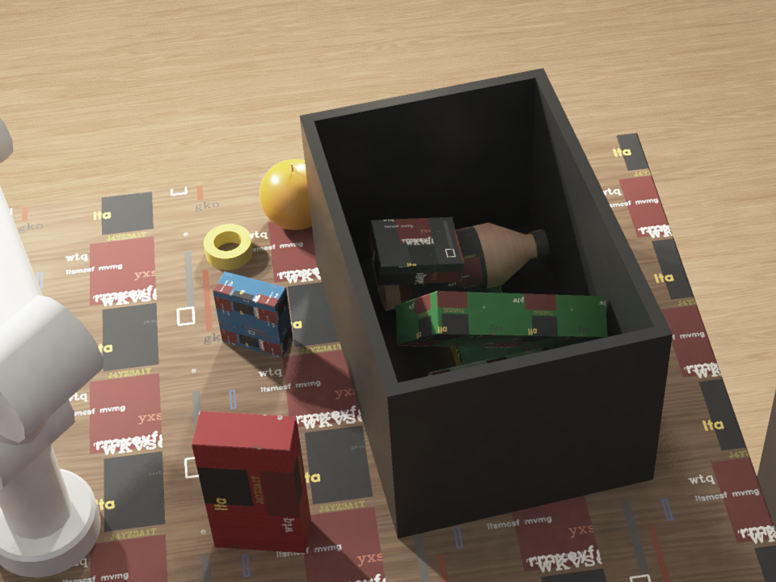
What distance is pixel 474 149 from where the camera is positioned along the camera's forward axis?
1.706 m

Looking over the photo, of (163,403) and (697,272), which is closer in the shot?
(163,403)

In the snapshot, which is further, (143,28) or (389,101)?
(143,28)

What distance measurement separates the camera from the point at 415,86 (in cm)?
332.6

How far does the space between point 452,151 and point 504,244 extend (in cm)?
12.1

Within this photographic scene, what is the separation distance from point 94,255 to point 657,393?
690 mm

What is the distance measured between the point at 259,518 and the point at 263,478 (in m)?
0.066

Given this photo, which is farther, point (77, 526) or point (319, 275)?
point (319, 275)

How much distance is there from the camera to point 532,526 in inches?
60.77

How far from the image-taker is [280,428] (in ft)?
4.688

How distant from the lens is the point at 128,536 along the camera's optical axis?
1557 millimetres

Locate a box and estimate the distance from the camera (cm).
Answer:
[253, 481], 145.3 cm

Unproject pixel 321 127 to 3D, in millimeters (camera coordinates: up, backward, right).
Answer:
(167, -1632, -68)

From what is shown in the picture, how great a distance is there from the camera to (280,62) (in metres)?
3.397

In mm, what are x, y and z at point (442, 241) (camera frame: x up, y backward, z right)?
(50, -1616, 55)

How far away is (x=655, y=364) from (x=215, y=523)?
43.9 cm

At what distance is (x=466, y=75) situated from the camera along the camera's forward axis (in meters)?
3.341

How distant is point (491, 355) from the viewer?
1.635 m
